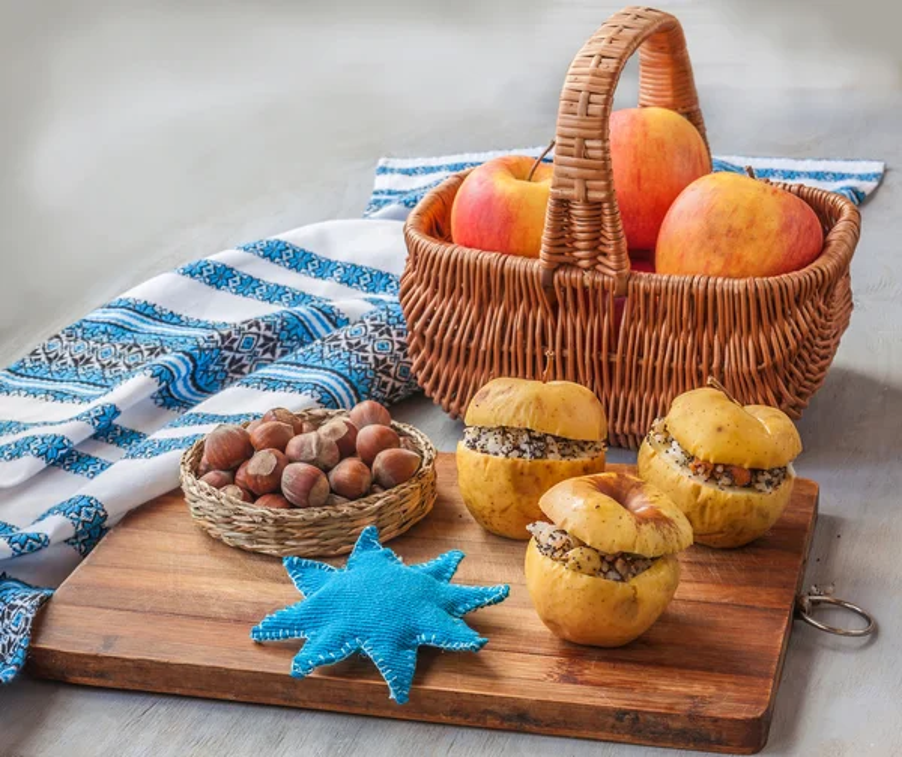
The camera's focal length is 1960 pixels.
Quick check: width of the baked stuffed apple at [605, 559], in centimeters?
7.5
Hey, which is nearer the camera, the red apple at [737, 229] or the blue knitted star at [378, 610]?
blue knitted star
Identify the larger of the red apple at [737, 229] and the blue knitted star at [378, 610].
blue knitted star
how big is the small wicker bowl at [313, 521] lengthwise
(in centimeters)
11.5
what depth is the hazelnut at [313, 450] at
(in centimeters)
96.4
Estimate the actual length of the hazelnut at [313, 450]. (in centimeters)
2.6
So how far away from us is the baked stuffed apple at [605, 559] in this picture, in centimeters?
84.9
